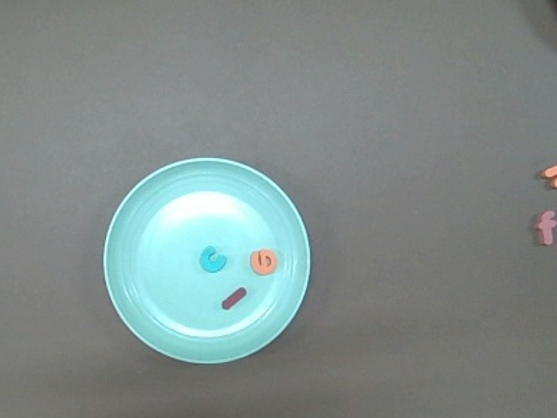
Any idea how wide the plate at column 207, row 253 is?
I'd put it at 19.6 cm.
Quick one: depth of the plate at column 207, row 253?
The plate at column 207, row 253 sits about 54.8 cm away.
